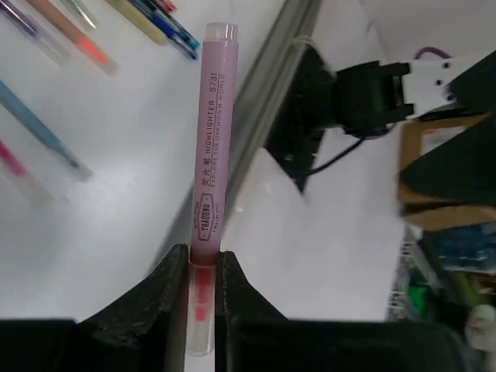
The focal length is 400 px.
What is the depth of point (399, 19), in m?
0.706
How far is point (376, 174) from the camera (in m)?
0.768
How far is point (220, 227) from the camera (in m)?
0.142
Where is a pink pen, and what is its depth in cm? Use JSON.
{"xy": [220, 52], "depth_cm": 12.1}
